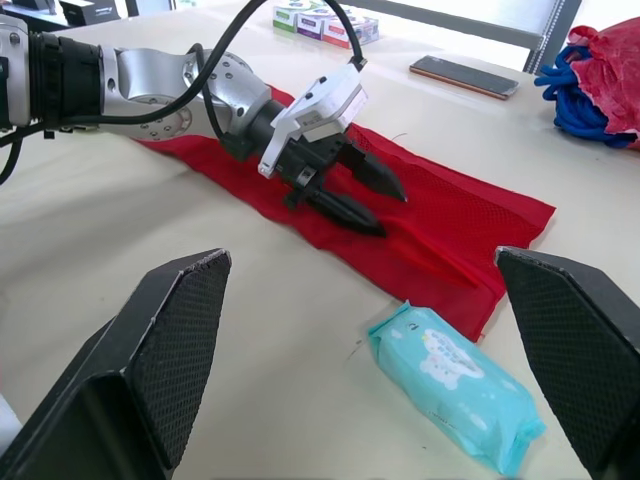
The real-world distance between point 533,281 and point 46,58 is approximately 31 cm.
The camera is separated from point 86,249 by 30 cm.
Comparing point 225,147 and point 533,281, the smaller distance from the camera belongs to point 533,281.
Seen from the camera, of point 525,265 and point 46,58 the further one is point 46,58.
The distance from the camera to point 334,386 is 23 cm.
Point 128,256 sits 29 cm from the camera.
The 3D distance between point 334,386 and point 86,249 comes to 22 cm.
